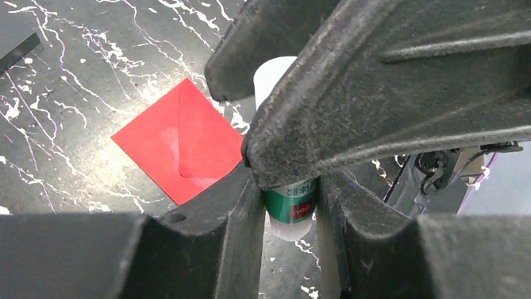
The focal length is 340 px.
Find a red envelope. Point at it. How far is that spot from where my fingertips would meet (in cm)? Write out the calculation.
Where the fingertips would meet: at (289, 152), depth ~ 14.9 cm
Red envelope: at (181, 141), depth ~ 39.9 cm
Ahead = object depth - fingertip depth = 39.9 - 14.9 = 25.0 cm
Right of the fingertips ~ -13.0 cm
Down from the fingertips ~ 1.8 cm
Straight-line distance = sqrt(ahead**2 + right**2 + down**2) = sqrt(25.0**2 + (-13.0)**2 + 1.8**2) = 28.2 cm
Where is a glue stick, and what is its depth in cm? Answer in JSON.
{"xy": [290, 199], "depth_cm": 11.9}
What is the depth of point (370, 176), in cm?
51.2
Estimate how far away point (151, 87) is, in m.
0.402
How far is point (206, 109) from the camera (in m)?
0.422
